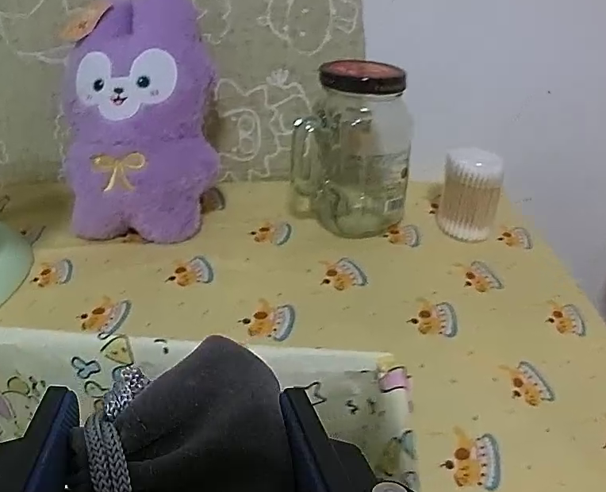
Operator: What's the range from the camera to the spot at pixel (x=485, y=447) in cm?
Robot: about 25.1 centimeters
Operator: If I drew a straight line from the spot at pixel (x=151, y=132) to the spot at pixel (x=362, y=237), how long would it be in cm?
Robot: about 20.0 centimeters
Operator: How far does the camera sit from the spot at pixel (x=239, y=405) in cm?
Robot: about 10.4 centimeters
